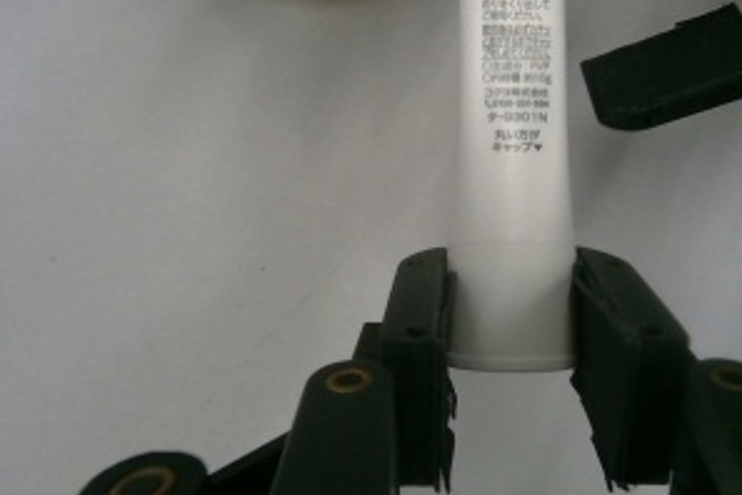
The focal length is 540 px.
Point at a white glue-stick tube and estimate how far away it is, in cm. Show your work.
Pixel: (510, 248)
Opposite edges: (460, 167), (568, 167)
Apparent size = 568 - 460 = 108 px
Actual size ≈ 1.6 cm
Distance from the camera = focal length × actual size / apparent size = 540 × 1.6 / 108 = 8.0 cm
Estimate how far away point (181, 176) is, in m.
0.168
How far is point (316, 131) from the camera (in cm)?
17.6
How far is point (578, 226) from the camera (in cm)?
18.3
